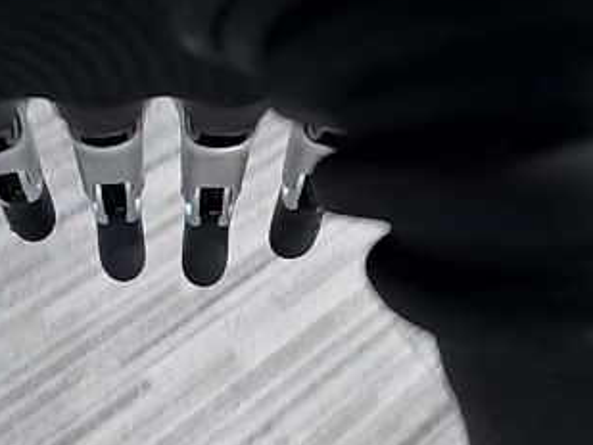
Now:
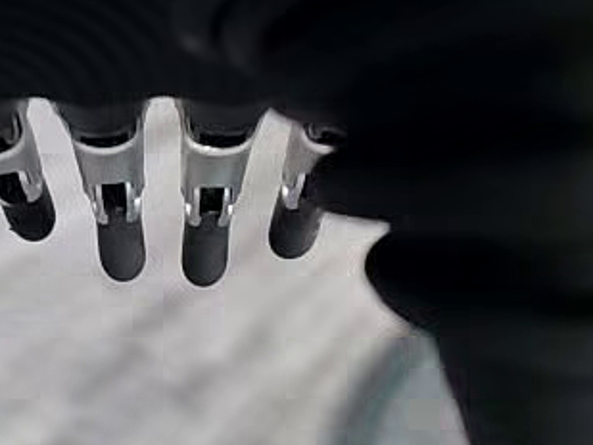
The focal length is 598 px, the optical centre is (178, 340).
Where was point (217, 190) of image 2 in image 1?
on the gripper
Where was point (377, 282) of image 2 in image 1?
on the gripper
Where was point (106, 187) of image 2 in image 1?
on the gripper
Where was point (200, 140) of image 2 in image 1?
on the gripper
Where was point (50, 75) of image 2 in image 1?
on the gripper
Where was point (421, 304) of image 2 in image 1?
on the gripper
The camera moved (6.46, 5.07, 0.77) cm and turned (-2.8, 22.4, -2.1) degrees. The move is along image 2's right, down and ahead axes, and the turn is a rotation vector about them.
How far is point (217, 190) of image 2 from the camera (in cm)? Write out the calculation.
In image 1: it moves with the camera, so can't triangulate
Estimated depth ≈ 16.5 cm
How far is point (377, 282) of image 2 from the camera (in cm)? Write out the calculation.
In image 1: it moves with the camera, so can't triangulate
Estimated depth ≈ 6.8 cm
